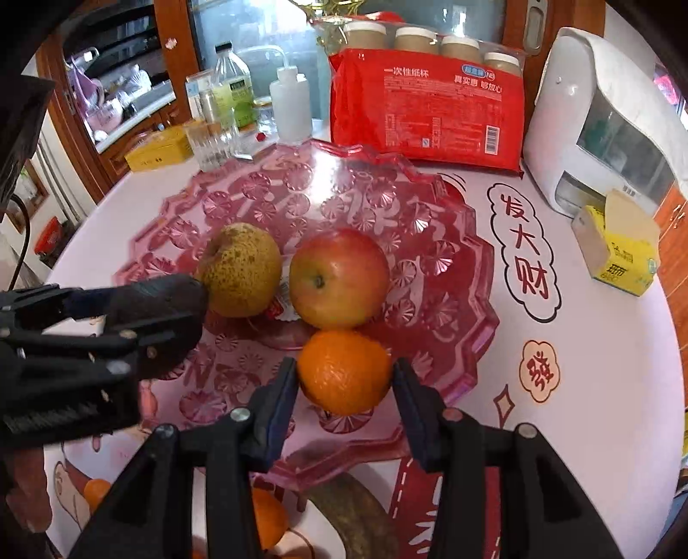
Input: How far is the surface at column 331, row 417 from where the picture was taken?
Output: roughly 4.8 in
Input: Could you figure out which of the surface at column 437, row 502 and the surface at column 316, row 387 is farther away?
Output: the surface at column 437, row 502
Input: Is the surface at column 369, row 152 nearer to the camera than the surface at column 408, row 324, or the other way round?
Output: the surface at column 408, row 324
Input: in the picture how much farther away the surface at column 229, row 118 is than the surface at column 345, row 268
Output: roughly 5.5 in
